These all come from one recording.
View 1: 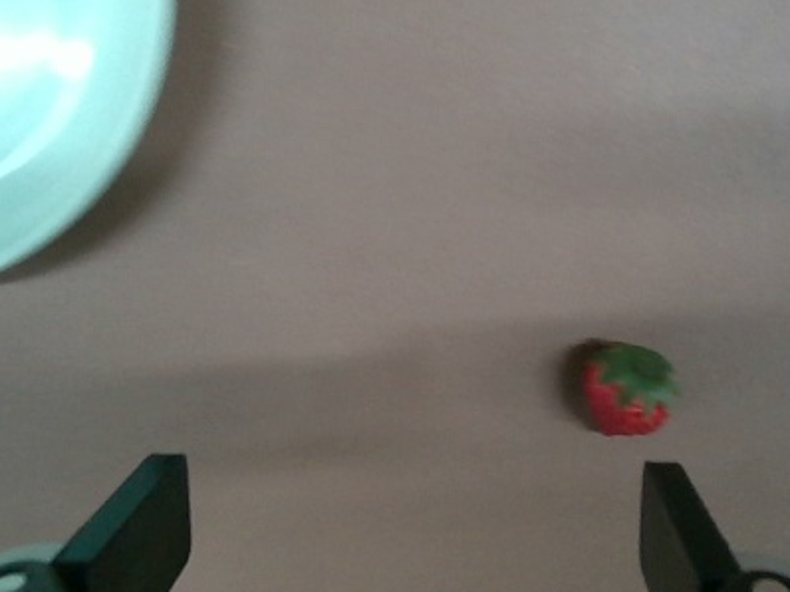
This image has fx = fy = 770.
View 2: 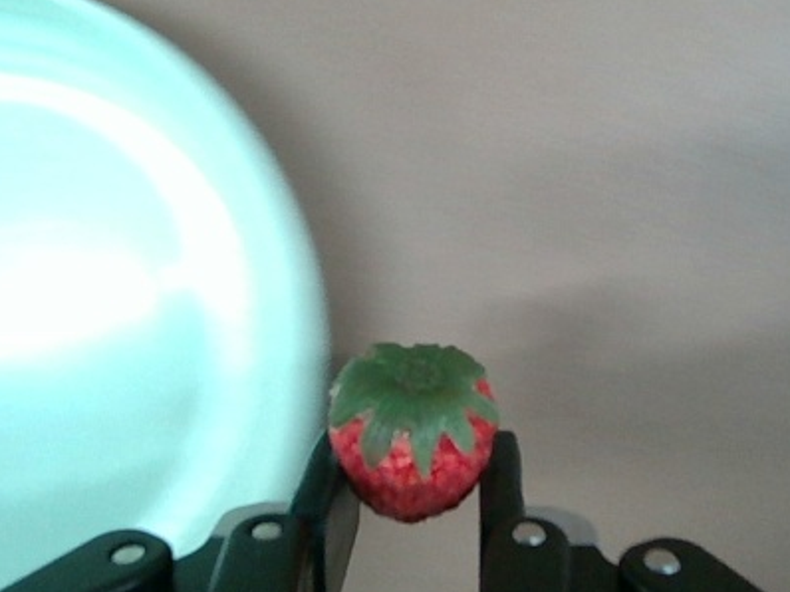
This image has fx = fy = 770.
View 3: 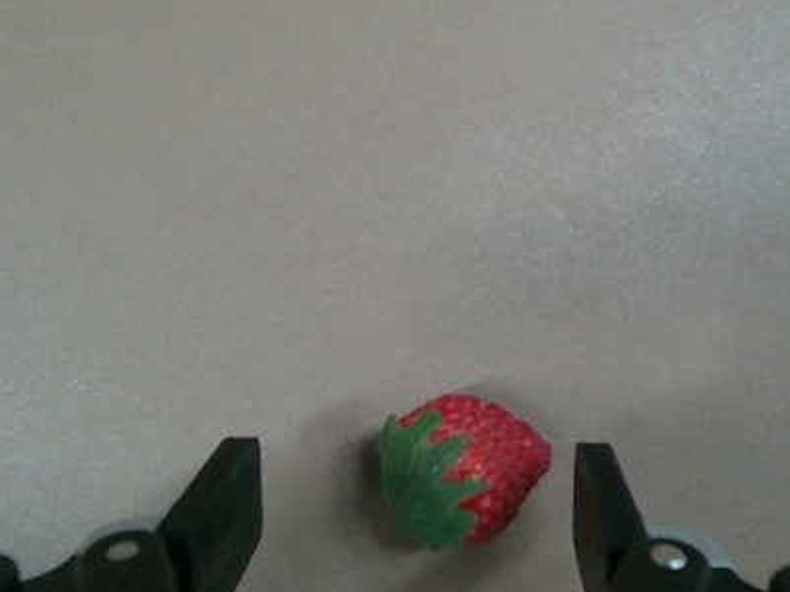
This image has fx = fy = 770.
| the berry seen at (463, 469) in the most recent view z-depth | 15.6 cm |
